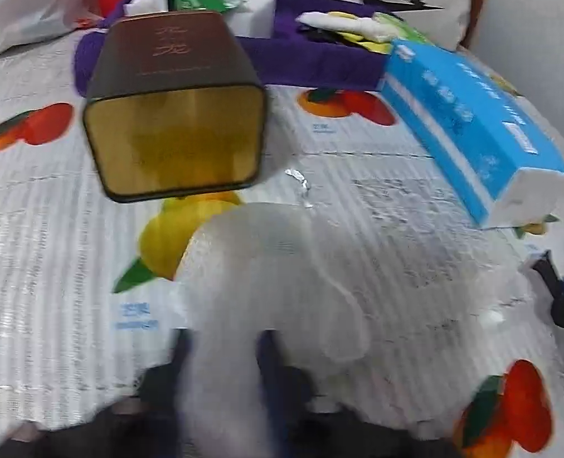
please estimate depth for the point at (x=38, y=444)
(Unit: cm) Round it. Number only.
5
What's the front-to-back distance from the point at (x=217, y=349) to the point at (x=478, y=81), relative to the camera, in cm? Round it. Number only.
9
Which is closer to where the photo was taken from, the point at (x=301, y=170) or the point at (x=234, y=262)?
point at (x=234, y=262)
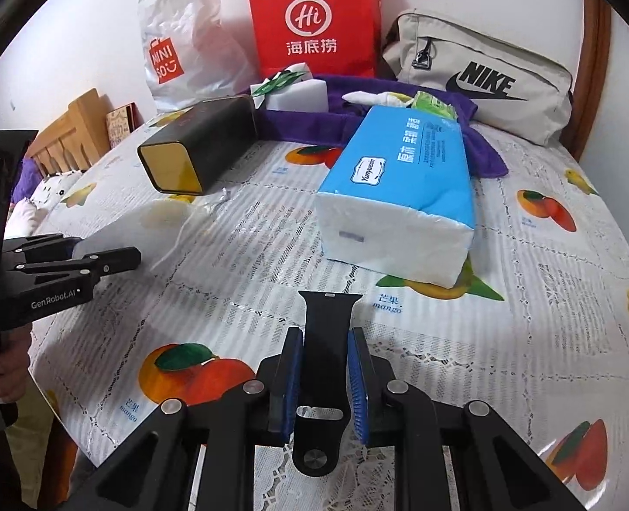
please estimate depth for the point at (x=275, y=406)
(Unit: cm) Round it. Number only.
7
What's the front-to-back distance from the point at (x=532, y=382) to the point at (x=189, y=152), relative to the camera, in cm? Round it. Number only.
10
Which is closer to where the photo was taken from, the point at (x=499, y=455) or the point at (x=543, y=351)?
point at (x=499, y=455)
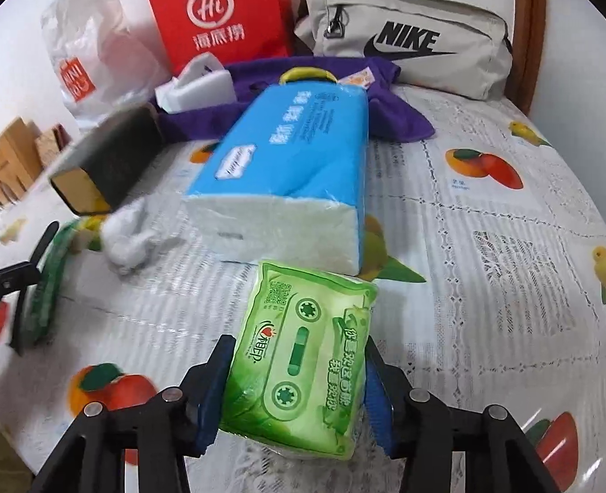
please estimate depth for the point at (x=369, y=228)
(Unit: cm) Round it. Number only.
18
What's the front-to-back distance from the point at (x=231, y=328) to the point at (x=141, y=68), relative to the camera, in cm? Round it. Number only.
24
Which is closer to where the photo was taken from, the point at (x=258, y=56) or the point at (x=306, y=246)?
point at (x=306, y=246)
